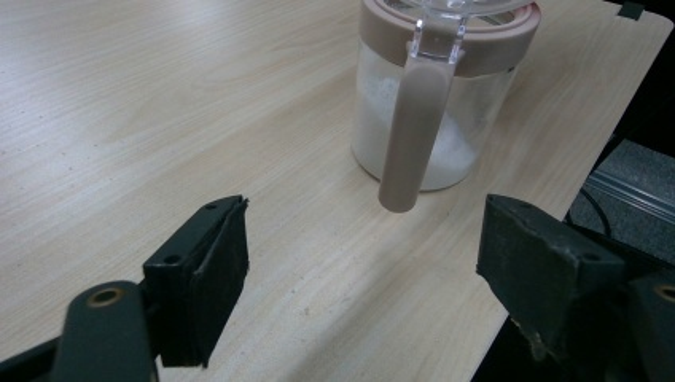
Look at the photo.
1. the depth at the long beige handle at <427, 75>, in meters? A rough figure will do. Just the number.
0.12
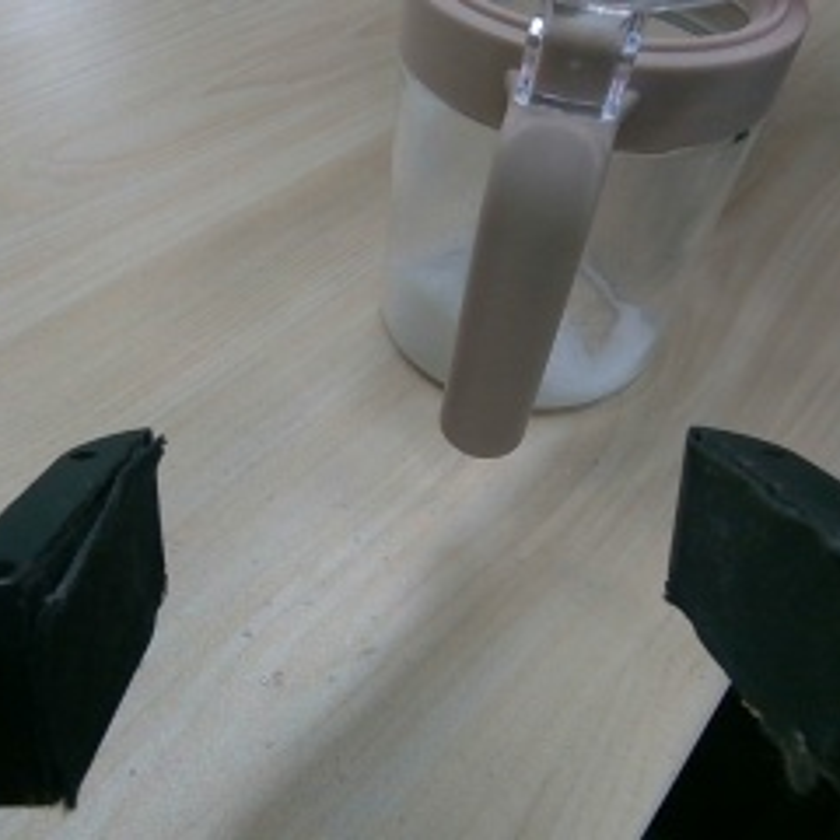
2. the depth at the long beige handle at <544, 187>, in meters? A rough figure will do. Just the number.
0.12
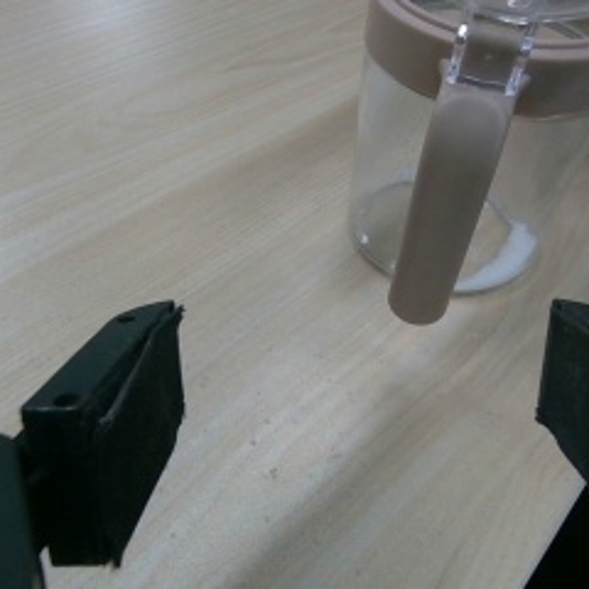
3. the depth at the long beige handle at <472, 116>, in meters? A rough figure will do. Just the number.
0.12
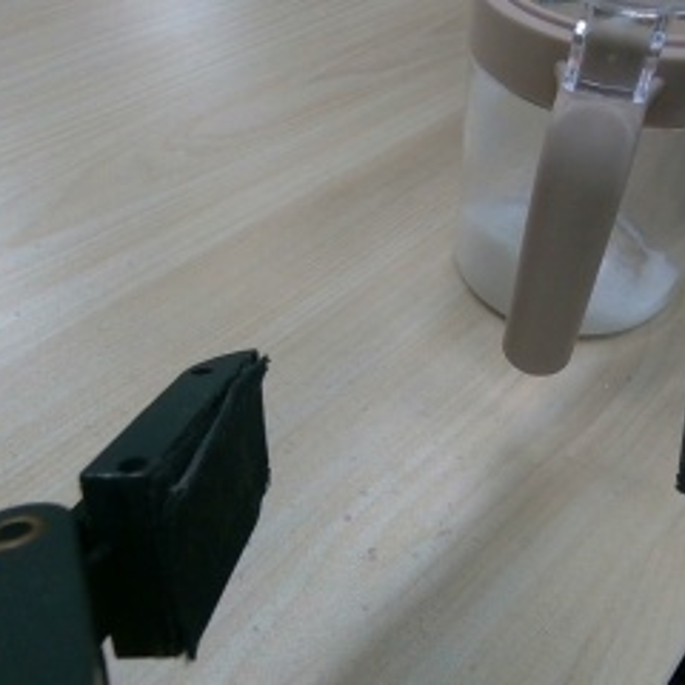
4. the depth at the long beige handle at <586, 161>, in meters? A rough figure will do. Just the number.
0.12
